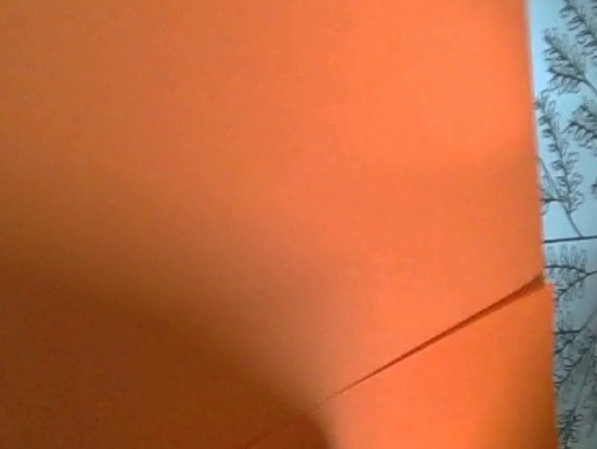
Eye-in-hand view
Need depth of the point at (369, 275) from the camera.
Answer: 3.7 inches
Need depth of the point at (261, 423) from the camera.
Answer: 3.3 inches
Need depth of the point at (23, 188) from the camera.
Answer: 2.6 inches
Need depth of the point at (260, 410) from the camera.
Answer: 3.3 inches
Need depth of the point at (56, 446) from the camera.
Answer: 2.7 inches
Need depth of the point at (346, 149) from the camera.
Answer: 3.6 inches
